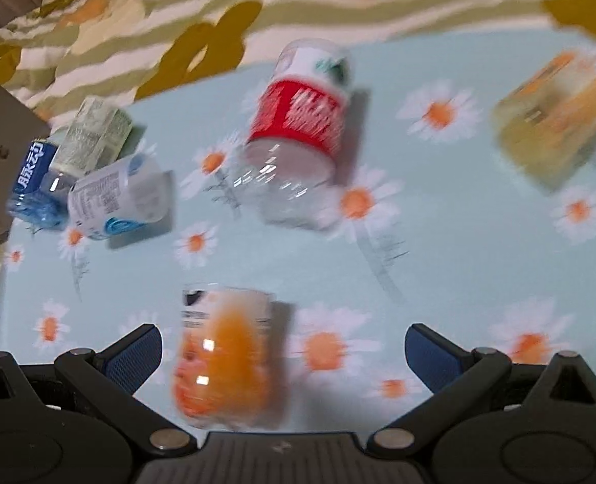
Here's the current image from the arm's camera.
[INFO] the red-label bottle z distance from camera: 22.8cm.
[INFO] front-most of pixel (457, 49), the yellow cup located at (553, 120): The yellow cup located at (553, 120).
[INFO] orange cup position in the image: (223, 358)
